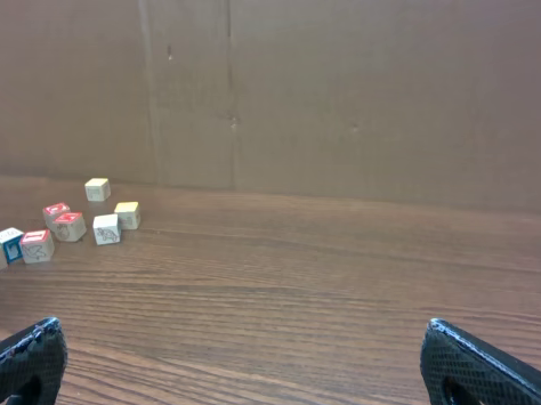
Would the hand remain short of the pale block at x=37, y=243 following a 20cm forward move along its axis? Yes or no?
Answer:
yes
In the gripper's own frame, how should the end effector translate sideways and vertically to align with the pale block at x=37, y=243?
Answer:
left by 25.3cm and down by 16.2cm
